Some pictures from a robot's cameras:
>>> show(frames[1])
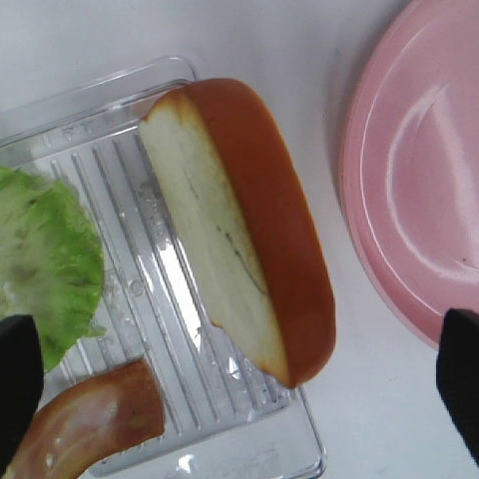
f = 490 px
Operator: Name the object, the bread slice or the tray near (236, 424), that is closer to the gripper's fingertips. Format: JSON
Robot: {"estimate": "bread slice"}
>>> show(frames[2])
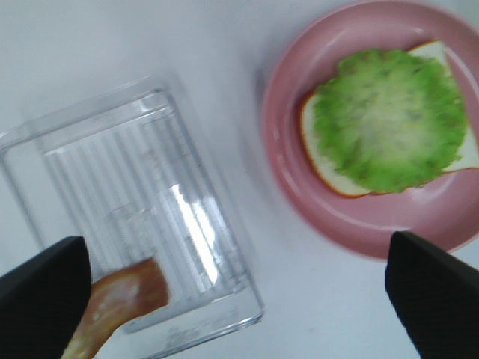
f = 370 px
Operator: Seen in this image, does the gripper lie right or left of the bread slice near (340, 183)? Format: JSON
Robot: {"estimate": "left"}
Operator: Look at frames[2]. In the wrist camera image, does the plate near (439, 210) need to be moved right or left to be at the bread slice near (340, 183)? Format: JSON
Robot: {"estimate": "left"}
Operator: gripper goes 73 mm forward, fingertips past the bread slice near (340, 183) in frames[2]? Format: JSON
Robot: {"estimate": false}
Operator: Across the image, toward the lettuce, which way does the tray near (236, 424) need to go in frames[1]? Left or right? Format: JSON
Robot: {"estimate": "left"}
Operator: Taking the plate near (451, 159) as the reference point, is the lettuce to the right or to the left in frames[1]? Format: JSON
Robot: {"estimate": "left"}
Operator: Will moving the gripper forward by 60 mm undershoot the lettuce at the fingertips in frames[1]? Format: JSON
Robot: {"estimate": true}
